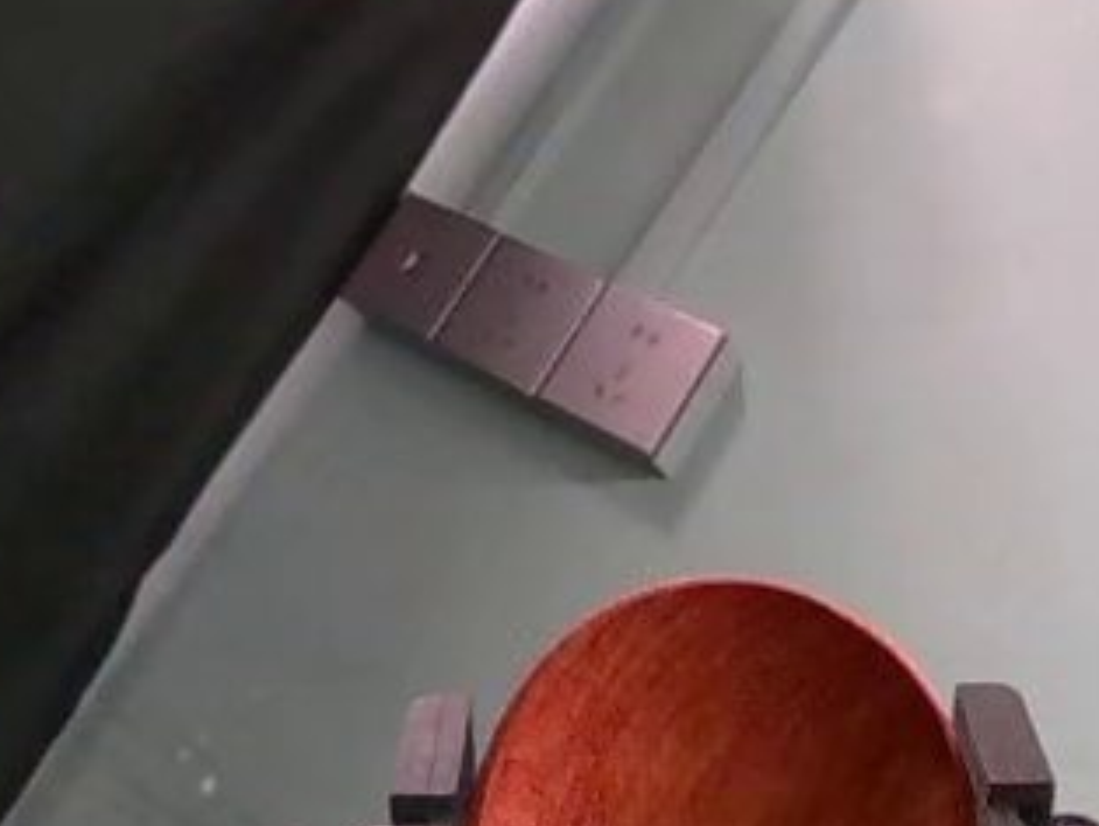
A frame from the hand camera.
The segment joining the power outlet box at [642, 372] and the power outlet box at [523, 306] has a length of nine centimetres.
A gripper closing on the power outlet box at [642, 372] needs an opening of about nine centimetres.
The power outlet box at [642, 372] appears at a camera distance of seventy-nine centimetres.
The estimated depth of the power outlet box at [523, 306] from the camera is eighty-four centimetres.
